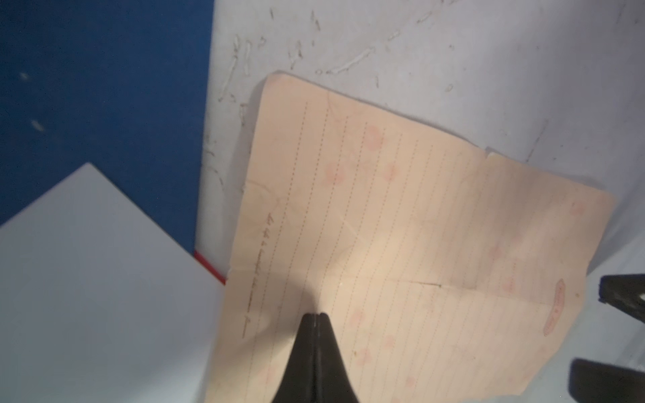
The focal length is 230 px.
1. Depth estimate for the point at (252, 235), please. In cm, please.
8.7 cm
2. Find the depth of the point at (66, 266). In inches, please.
2.9 in
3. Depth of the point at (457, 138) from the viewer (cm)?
10.1 cm
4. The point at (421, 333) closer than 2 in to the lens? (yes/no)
no
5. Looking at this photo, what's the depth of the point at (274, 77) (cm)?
7.8 cm
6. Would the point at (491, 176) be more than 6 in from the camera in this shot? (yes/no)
no
